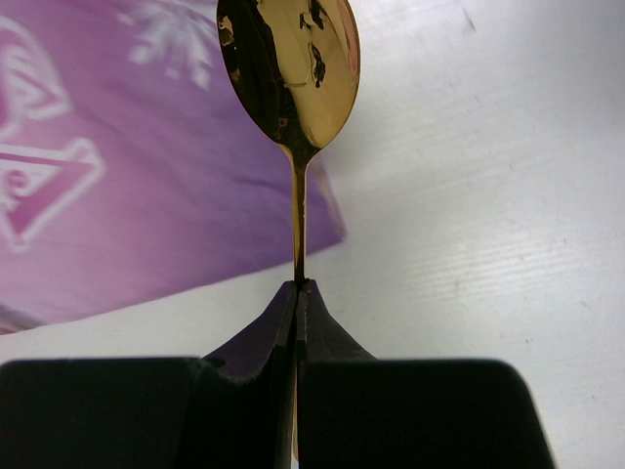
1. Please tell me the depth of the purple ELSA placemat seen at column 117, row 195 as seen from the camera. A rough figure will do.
Roughly 23 cm from the viewpoint.
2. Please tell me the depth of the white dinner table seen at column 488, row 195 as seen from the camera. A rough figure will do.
Roughly 21 cm from the viewpoint.
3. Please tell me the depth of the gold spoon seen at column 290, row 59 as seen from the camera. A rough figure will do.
Roughly 11 cm from the viewpoint.
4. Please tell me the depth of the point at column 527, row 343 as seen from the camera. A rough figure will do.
Roughly 23 cm from the viewpoint.
